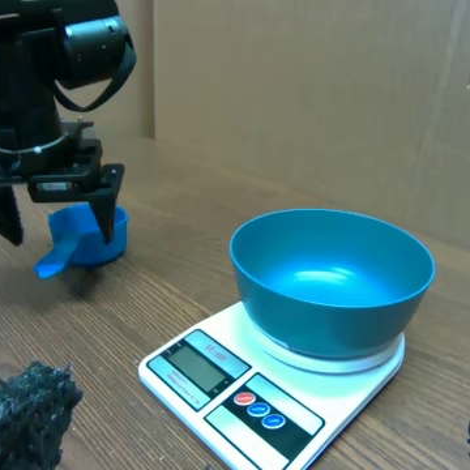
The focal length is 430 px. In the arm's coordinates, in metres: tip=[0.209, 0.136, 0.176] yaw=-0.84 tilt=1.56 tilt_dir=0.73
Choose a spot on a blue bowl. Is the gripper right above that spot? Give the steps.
Blue bowl: at (333, 269)
Spot straight below the gripper: below the picture
Gap right in the picture ≈ 0.062 m
Gap up in the picture ≈ 0.299 m
Picture right, in the arm's axes = (cos(yaw), sin(yaw)) = (cos(-0.84), sin(-0.84)) = (0.667, -0.745)
Picture up, in the arm's axes = (-sin(yaw), cos(yaw)) = (0.745, 0.667)
Move = gap right × picture right + gap up × picture up = 0.062 × (0.667, -0.745) + 0.299 × (0.745, 0.667) = (0.264, 0.153) m
Target = tip + move = (0.209, 0.136) + (0.264, 0.153) = (0.473, 0.289) m
Distance to move = √(0.264² + 0.153²) = 0.305 m
Lined up (within 0.02 m)? 0.305 ≥ 0.02, so no
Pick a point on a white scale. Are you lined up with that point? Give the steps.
White scale: at (266, 402)
Spot straight below the gripper: below the picture
Gap right in the picture ≈ 0.004 m
Gap up in the picture ≈ 0.151 m
Picture right, in the arm's axes = (cos(yaw), sin(yaw)) = (cos(-0.84), sin(-0.84)) = (0.667, -0.745)
Picture up, in the arm's axes = (-sin(yaw), cos(yaw)) = (0.745, 0.667)
Move = gap right × picture right + gap up × picture up = 0.004 × (0.667, -0.745) + 0.151 × (0.745, 0.667) = (0.115, 0.098) m
Target = tip + move = (0.209, 0.136) + (0.115, 0.098) = (0.324, 0.234) m
Distance to move = √(0.115² + 0.098²) = 0.151 m
Lined up (within 0.02 m)? 0.151 ≥ 0.02, so no
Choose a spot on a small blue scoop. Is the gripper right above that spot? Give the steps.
Small blue scoop: at (81, 250)
Spot straight below the gripper: below the picture
Gap right in the picture ≈ -0.211 m
Gap up in the picture ≈ 0.343 m
Picture right, in the arm's axes = (cos(yaw), sin(yaw)) = (cos(-0.84), sin(-0.84)) = (0.667, -0.745)
Picture up, in the arm's axes = (-sin(yaw), cos(yaw)) = (0.745, 0.667)
Move = gap right × picture right + gap up × picture up = -0.211 × (0.667, -0.745) + 0.343 × (0.745, 0.667) = (0.115, 0.386) m
Target = tip + move = (0.209, 0.136) + (0.115, 0.386) = (0.324, 0.522) m
Distance to move = √(0.115² + 0.386²) = 0.403 m
Lined up (within 0.02 m)? 0.403 ≥ 0.02, so no
